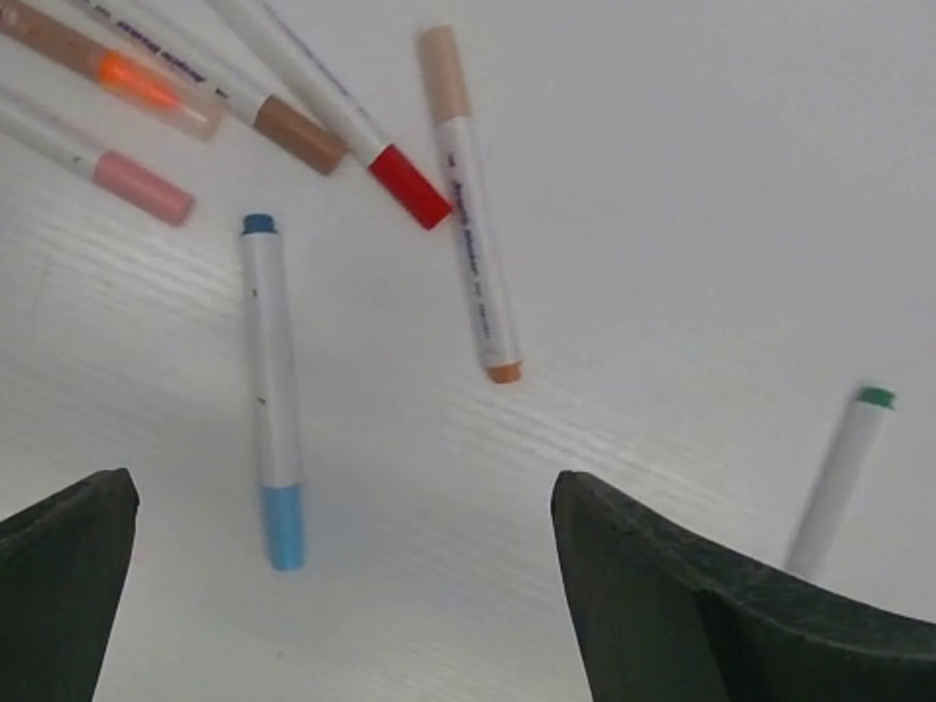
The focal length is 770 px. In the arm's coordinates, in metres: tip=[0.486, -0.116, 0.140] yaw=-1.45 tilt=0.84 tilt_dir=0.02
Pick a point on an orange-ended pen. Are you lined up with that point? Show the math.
Orange-ended pen: at (164, 95)
Going straight down, the gripper lands at: (316, 429)
Offset right in the picture ≈ -0.050 m
Offset up in the picture ≈ 0.111 m
Picture right, in the arm's axes = (cos(yaw), sin(yaw)) = (cos(-1.45), sin(-1.45)) = (0.121, -0.993)
Picture up, in the arm's axes = (-sin(yaw), cos(yaw)) = (0.993, 0.121)
Move = offset right · picture right + offset up · picture up = -0.050 · (0.121, -0.993) + 0.111 · (0.993, 0.121) = (0.104, 0.063) m
Goal = tip + move = (0.486, -0.116) + (0.104, 0.063) = (0.590, -0.053) m
Distance to move = √(0.104² + 0.063²) = 0.122 m
Lined up (within 0.02 m)? 0.122 ≥ 0.02, so no
